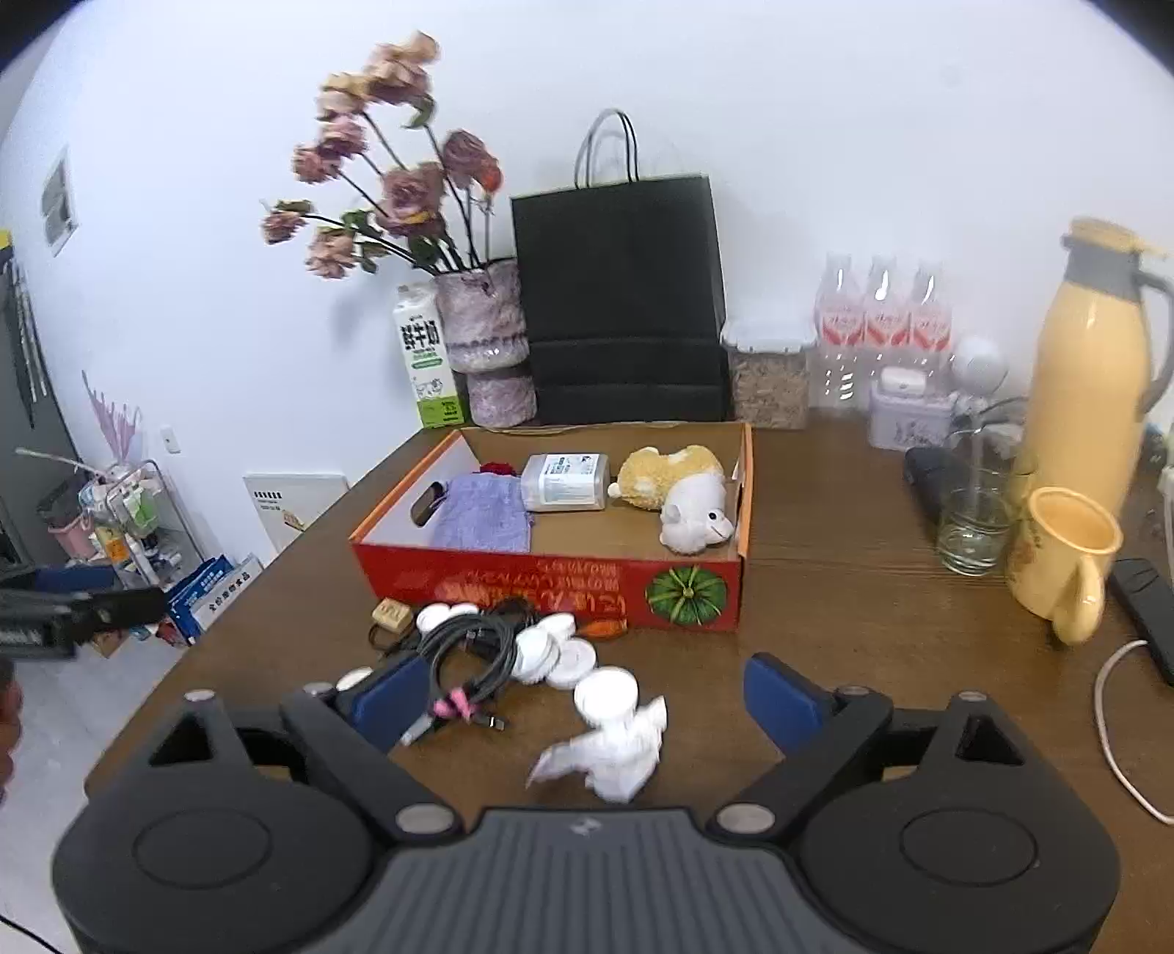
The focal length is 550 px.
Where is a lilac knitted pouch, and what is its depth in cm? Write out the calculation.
Pixel: (483, 511)
Opposite edges: (438, 509), (528, 514)
Size in the image = sqrt((528 - 438)^2 + (514 - 509)^2) = 90 px
Actual size ≈ 9.6 cm
Distance = focal length * actual size / size in the image = 550 * 9.6 / 90 = 58.7 cm
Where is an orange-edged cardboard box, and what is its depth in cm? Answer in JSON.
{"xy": [593, 564], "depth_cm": 38.7}
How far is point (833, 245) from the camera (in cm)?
58.7
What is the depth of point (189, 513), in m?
1.53
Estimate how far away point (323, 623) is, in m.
0.47
